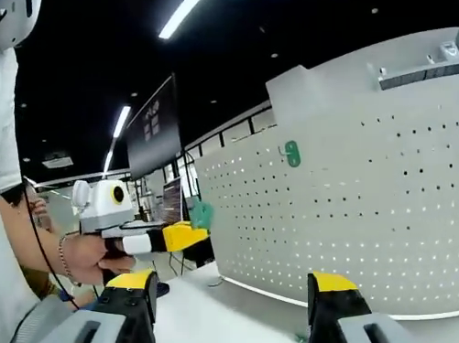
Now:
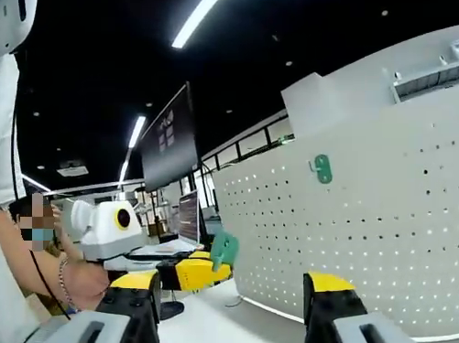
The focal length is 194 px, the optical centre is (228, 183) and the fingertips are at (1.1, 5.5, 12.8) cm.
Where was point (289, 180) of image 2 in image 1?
[262, 164]
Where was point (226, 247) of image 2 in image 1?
[204, 214]
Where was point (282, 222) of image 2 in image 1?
[257, 203]
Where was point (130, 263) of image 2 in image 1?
[124, 232]
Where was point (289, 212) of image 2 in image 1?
[263, 193]
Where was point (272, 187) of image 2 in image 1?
[248, 170]
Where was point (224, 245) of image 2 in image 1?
[202, 212]
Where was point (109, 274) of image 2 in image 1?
[106, 243]
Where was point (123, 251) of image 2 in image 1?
[117, 222]
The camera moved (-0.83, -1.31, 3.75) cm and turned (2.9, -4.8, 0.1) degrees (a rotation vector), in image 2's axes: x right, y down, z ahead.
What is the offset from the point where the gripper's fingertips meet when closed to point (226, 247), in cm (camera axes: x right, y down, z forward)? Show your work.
Same point in image 1: (204, 214)
Lens distortion: too large to triangulate
Depth ≈ 16.9 cm
Right of the camera ≈ -0.2 cm
Down from the camera ≈ 5.8 cm
Offset = (right, down, depth) - fingertips = (-0.2, 5.8, 16.9) - (1.1, 5.5, 12.8) = (-1.3, 0.3, 4.1) cm
Is that point where the fingertips would close? no
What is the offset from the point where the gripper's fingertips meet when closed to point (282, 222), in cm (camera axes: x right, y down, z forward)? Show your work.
Same point in image 1: (257, 203)
Lens distortion: small
Without the rotation = (257, 203) rotated by (-2.9, 4.8, -0.1) degrees = (274, 213)
Shift in y = 213 - 222 = -9 px, too small to triangulate
Depth ≈ 35.2 cm
Right of the camera ≈ 10.2 cm
Down from the camera ≈ 7.4 cm
Offset = (right, down, depth) - fingertips = (10.2, 7.4, 35.2) - (1.1, 5.5, 12.8) = (9.1, 1.9, 22.4) cm
Is that point where the fingertips would close? no
